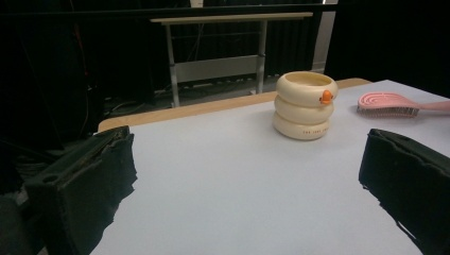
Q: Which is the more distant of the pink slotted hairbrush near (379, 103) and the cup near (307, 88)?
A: The pink slotted hairbrush
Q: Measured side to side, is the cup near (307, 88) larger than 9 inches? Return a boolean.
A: False
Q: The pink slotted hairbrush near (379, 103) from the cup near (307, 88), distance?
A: About 21.8 centimetres
